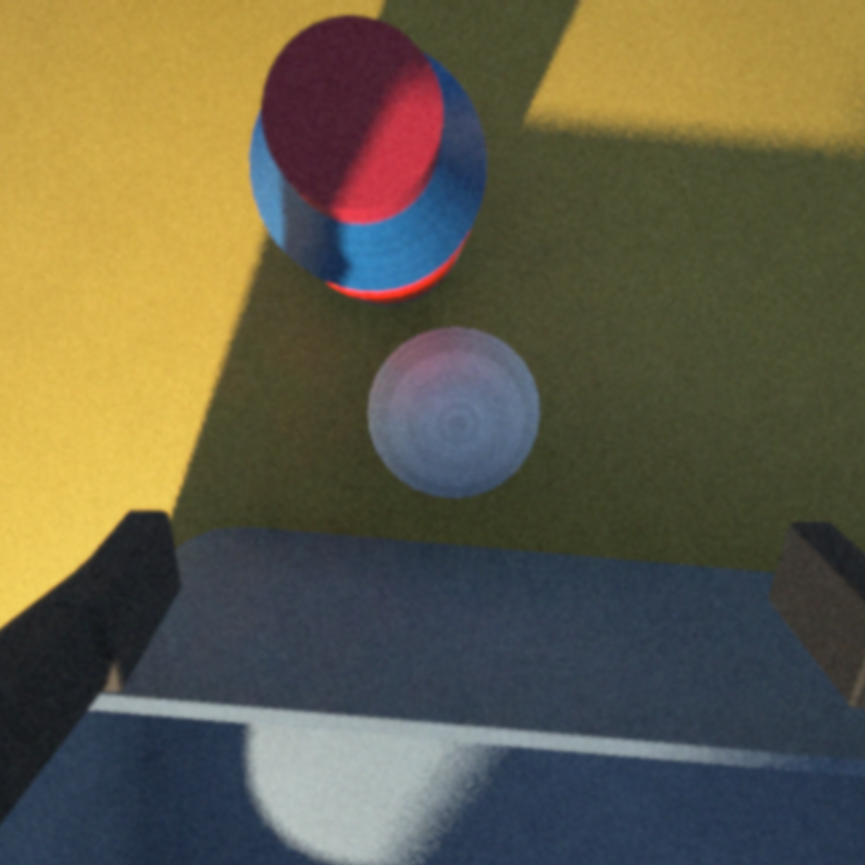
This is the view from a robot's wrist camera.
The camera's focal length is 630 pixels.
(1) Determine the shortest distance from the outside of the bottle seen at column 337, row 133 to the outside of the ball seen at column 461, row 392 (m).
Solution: 0.011
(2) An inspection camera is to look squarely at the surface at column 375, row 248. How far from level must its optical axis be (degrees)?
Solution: 31
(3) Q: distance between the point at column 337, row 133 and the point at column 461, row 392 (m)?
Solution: 0.077
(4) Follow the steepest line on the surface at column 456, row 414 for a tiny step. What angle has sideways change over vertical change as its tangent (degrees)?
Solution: 83
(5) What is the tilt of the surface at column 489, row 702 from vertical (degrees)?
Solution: 0
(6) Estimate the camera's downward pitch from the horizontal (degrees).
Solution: 81
